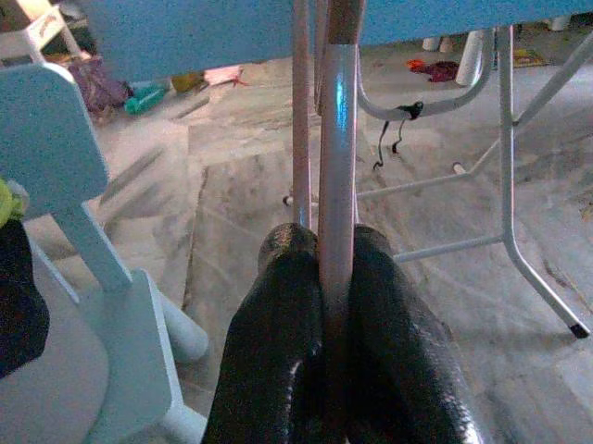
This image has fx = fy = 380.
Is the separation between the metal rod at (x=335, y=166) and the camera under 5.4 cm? nope
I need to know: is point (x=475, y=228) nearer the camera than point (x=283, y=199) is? yep
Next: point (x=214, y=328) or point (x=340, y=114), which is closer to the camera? Going with point (x=340, y=114).
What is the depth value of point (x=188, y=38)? Point (x=188, y=38) sits about 18.8 cm away.
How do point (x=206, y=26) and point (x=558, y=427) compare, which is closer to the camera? Point (x=206, y=26) is closest.
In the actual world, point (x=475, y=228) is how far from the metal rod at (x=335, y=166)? About 104.2 cm.
